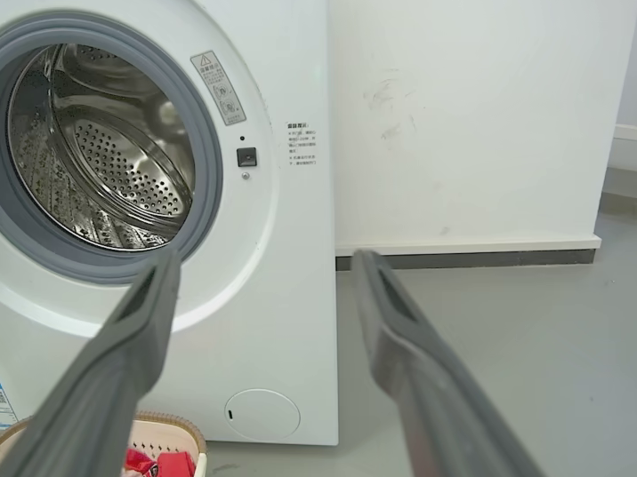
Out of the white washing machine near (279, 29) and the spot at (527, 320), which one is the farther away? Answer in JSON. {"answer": "spot at (527, 320)"}
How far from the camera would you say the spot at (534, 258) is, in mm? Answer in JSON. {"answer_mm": 1210}
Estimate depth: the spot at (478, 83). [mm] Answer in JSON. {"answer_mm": 1029}
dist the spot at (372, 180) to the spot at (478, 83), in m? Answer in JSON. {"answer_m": 0.314}
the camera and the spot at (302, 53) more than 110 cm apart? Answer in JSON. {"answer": false}
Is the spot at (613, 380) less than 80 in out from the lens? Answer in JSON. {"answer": true}
